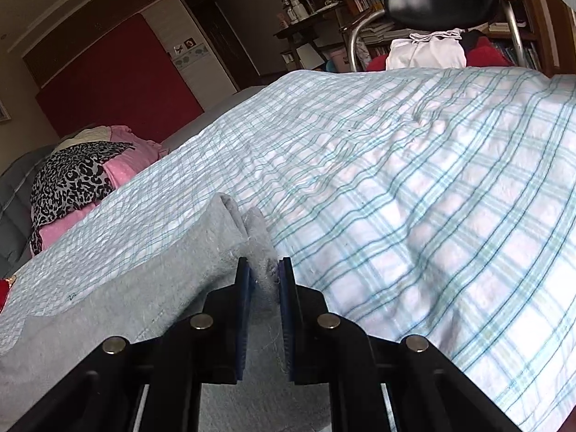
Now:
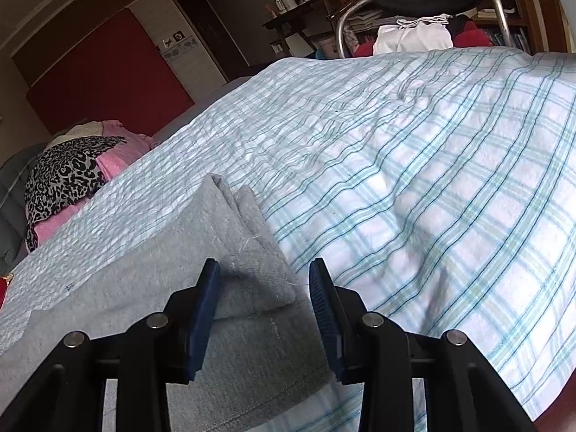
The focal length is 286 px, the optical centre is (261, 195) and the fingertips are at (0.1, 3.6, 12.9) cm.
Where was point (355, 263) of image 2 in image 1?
[365, 299]
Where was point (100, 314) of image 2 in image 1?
[102, 330]
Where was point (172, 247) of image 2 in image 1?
[175, 265]
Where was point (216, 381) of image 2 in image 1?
[219, 412]
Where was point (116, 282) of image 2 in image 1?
[119, 299]
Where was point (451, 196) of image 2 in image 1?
[467, 232]
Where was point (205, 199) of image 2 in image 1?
[212, 218]
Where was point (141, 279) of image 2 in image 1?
[143, 298]
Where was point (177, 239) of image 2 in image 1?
[181, 257]
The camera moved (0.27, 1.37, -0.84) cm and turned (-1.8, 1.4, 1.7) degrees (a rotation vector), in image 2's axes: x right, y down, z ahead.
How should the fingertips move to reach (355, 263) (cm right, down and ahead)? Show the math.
In image 1: (365, 299)
Lens distortion: too large to triangulate
Depth ~ 17.1 cm
Right of the camera ~ 5.9 cm
Down from the camera ~ 4.3 cm
From the fingertips = (right, down, depth) - fingertips = (5.9, 4.3, 17.1) - (0.1, 3.6, 12.9) = (5.8, 0.7, 4.2) cm
Between the fingers? no
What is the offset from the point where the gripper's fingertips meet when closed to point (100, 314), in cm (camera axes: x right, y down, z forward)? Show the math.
In image 1: (102, 330)
Lens distortion: too large to triangulate
Depth ~ 26.2 cm
Right of the camera ~ -18.1 cm
Down from the camera ~ 13.3 cm
From the fingertips = (right, down, depth) - fingertips = (-18.1, 13.3, 26.2) - (0.1, 3.6, 12.9) = (-18.2, 9.7, 13.3) cm
Between the fingers? no
